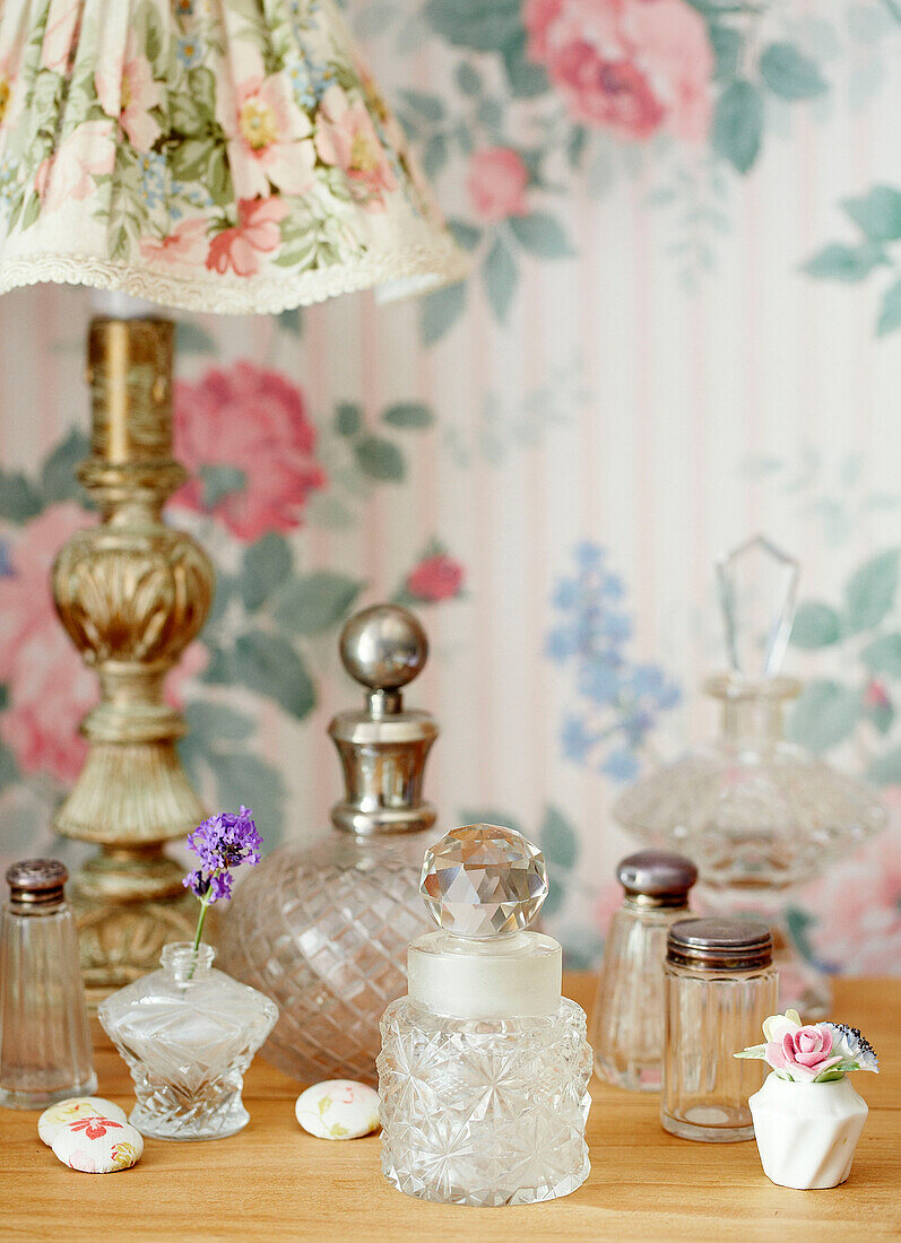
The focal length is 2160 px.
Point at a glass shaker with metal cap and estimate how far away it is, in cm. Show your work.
Position in the image: (638, 970)
Edges: (621, 1086), (658, 850)
Apparent span = √((658 − 621)² + (1086 − 850)²) = 239 px
Real span ≈ 8.4 cm
Distance = focal length × real span / apparent span = 2160 × 8.4 / 239 = 75.9 cm
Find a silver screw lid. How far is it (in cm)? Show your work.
Position in the image: (383, 726)
Edges: (383, 605), (383, 831)
Apparent span = 831 − 605 = 226 px
Real span ≈ 7.9 cm
Distance = focal length × real span / apparent span = 2160 × 7.9 / 226 = 75.5 cm
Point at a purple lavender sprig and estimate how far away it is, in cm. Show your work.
Position in the image: (221, 858)
Edges: (195, 952), (242, 805)
Apparent span = √((242 − 195)² + (952 − 805)²) = 154 px
Real span ≈ 5.0 cm
Distance = focal length × real span / apparent span = 2160 × 5.0 / 154 = 70.1 cm
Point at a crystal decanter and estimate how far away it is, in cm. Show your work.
Position in the image: (755, 779)
Edges: (745, 544), (782, 1006)
Apparent span = √((782 − 745)² + (1006 − 544)²) = 463 px
Real span ≈ 17.7 cm
Distance = focal length × real span / apparent span = 2160 × 17.7 / 463 = 82.6 cm
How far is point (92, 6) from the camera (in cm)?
74.0
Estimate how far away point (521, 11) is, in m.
0.94
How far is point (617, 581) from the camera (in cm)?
96.1
